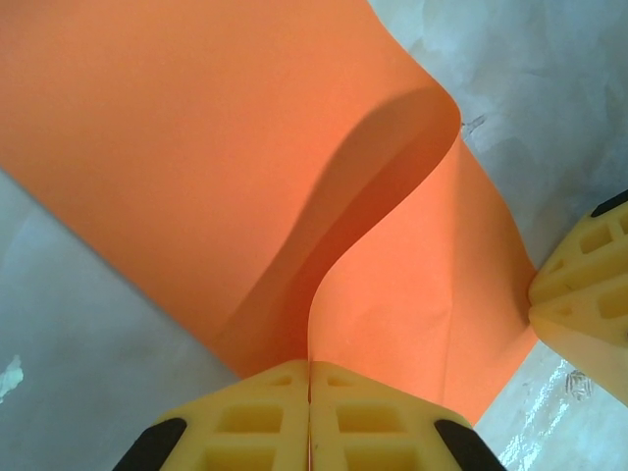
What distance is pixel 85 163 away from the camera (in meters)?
0.083

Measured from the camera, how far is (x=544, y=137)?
0.448ft

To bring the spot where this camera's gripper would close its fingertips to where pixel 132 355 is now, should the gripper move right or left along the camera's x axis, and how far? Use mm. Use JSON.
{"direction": "left", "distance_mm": 42}

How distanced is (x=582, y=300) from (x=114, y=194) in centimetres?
12.6

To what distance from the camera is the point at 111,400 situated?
0.090m

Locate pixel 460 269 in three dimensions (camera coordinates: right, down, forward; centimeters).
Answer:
(4.9, 1.0, 12.3)

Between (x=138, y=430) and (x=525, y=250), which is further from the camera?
(x=525, y=250)

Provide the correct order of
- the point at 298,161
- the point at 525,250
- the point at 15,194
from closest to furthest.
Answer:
the point at 15,194 < the point at 298,161 < the point at 525,250

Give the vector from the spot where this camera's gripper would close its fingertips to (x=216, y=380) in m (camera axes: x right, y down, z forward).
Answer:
(-0.024, 0.002, 0.005)

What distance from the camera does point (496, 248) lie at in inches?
5.08

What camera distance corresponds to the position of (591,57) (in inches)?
5.61

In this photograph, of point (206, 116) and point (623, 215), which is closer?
point (206, 116)

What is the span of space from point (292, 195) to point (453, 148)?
0.056 m

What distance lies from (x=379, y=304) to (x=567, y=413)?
0.107 meters

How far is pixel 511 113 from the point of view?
0.426 ft

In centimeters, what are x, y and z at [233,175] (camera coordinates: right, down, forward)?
(-1.8, -1.6, 9.5)

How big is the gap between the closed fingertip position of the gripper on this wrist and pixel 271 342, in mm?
15

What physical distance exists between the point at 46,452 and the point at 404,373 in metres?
0.094

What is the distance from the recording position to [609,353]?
94mm

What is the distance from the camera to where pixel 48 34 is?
79 millimetres

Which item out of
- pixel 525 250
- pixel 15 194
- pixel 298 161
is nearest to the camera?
pixel 15 194

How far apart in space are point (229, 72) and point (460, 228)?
8.2cm

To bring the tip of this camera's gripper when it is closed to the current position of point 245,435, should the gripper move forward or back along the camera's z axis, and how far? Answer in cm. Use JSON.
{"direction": "back", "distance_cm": 3.4}

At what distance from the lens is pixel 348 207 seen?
0.356ft

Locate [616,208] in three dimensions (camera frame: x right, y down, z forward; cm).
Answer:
(9.9, -1.0, 12.2)

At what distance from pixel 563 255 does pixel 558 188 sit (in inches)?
1.11

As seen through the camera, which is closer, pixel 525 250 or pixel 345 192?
pixel 345 192
